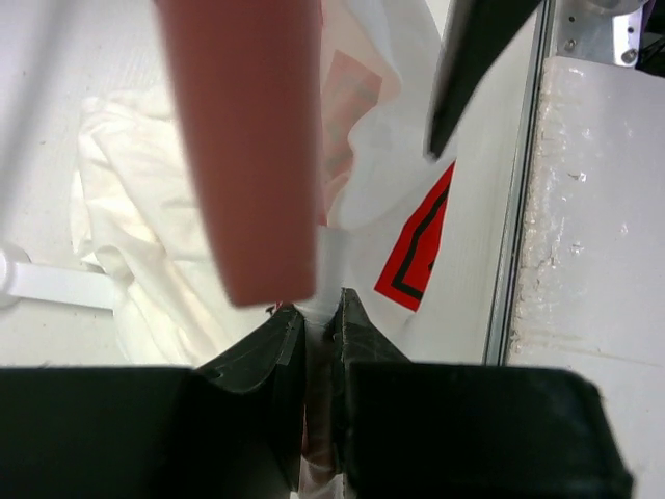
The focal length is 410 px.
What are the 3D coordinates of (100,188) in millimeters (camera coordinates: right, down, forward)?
(-217, -61, 371)

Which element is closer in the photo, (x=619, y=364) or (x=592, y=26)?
(x=619, y=364)

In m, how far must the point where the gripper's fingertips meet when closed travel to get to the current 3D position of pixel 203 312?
0.241

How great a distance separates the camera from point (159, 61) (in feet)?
1.275

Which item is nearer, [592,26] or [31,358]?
[31,358]

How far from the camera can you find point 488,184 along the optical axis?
384mm

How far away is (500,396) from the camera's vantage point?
33mm

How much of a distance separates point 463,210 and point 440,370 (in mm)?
366

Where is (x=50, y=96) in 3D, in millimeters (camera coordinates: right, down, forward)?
(-271, -151, 382)

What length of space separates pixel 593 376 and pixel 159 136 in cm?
44.4

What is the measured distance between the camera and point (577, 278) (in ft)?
1.216

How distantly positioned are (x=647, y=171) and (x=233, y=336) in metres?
0.420

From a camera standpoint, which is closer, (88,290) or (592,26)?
(88,290)

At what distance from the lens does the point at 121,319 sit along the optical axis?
1.168 ft

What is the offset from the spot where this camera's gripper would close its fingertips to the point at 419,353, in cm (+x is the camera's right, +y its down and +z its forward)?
(8.1, 7.2, 21.3)

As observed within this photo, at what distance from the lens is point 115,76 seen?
38.6 centimetres

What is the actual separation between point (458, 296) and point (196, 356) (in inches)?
9.40

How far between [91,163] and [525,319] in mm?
422

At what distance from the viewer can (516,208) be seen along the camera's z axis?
38.1cm

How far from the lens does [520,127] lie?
0.392 meters

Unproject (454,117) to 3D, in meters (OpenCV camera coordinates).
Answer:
(0.035, -0.040, 0.119)

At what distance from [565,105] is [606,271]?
165 millimetres

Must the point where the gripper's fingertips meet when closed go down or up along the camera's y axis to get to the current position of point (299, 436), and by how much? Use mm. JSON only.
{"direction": "down", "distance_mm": 32}

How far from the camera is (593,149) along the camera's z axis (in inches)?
15.25

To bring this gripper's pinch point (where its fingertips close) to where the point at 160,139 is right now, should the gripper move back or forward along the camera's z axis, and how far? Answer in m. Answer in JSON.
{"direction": "forward", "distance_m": 0.205}
